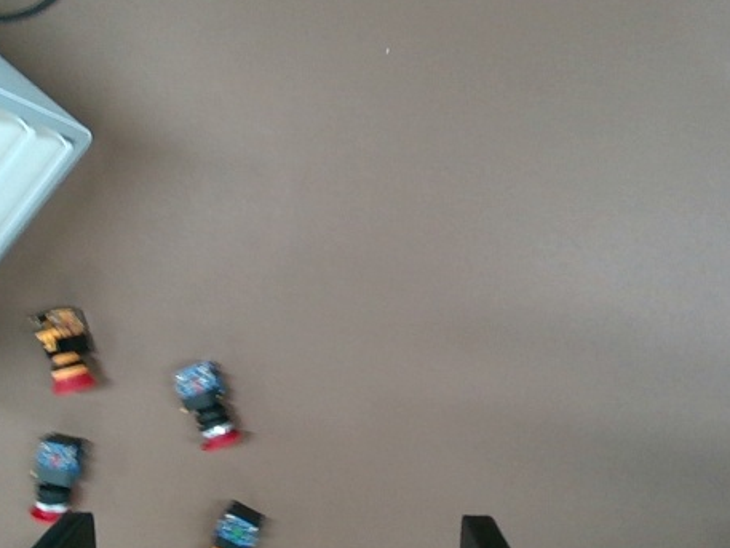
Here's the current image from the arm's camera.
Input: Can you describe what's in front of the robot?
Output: A plain, brownish-grey surface is mostly empty, with a few small blocky parts scattered in the lower left. The corner of a pale container or box shows at the left edge, and two dark gripper fingertips poke in from the bottom.
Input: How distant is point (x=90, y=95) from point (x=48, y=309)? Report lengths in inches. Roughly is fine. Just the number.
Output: 8
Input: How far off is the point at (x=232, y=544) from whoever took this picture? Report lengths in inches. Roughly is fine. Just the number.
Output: 21
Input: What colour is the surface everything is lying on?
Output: Brownish grey
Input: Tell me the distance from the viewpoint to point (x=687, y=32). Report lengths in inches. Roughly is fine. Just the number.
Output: 22
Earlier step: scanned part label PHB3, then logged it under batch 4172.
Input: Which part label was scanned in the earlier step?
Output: The part label scanned was PHB3.
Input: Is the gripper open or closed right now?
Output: The gripper is open, with its two fingers well apart.
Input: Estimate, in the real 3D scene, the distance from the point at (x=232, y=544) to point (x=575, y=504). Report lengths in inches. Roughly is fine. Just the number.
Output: 13
